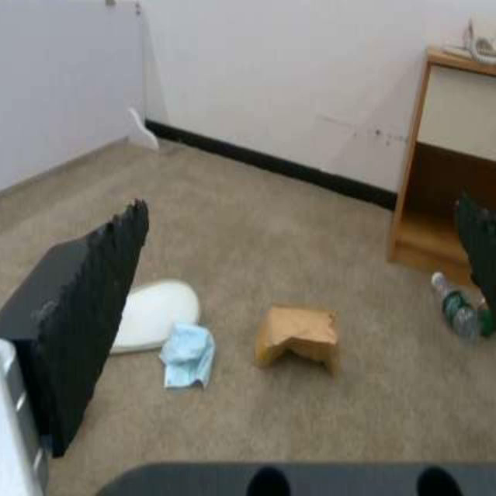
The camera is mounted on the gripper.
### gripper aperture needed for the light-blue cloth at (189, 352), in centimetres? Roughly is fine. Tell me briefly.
Best guess: 10 cm.

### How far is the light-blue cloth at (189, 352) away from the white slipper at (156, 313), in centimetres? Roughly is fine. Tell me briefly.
Around 11 cm.

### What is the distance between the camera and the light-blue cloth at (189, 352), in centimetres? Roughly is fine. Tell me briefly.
That's 69 cm.

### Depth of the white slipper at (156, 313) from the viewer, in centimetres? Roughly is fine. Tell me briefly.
It's 75 cm away.

